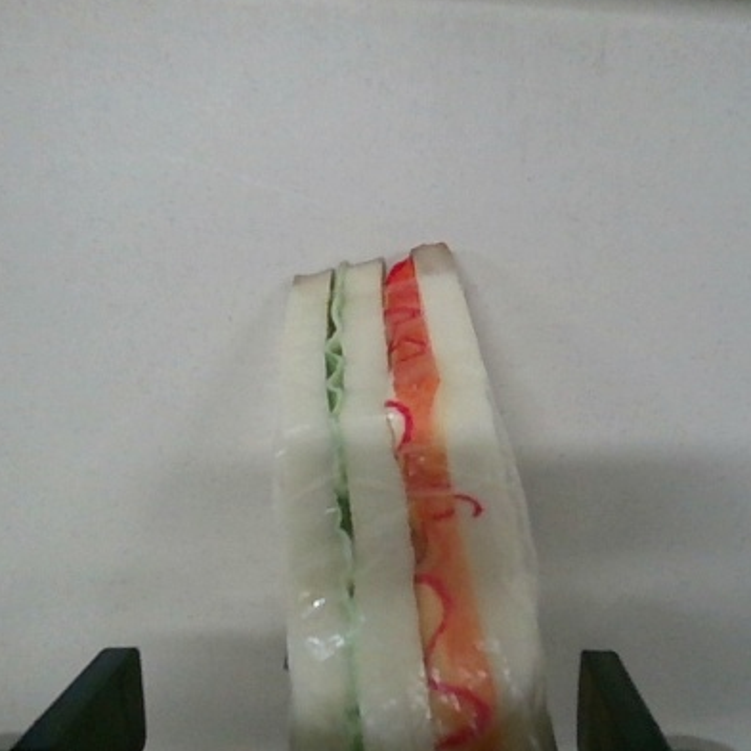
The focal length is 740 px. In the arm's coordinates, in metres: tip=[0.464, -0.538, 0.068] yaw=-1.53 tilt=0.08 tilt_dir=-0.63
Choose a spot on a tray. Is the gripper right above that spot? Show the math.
Tray: at (725, 193)
Where the gripper would land: (366, 662)
Gap right in the picture ≈ 0.108 m
Gap up in the picture ≈ 0.113 m
Picture right, in the arm's axes = (cos(yaw), sin(yaw)) = (cos(-1.53), sin(-1.53)) = (0.041, -0.999)
Picture up, in the arm's axes = (-sin(yaw), cos(yaw)) = (0.999, 0.041)
Move = gap right × picture right + gap up × picture up = 0.108 × (0.041, -0.999) + 0.113 × (0.999, 0.041) = (0.117, -0.103) m
New position = tip + move = (0.464, -0.538) + (0.117, -0.103) = (0.581, -0.641) m
Distance to move = √(0.117² + (-0.103)²) = 0.156 m
Lined up (within 0.02 m)? 0.156 ≥ 0.02, so no
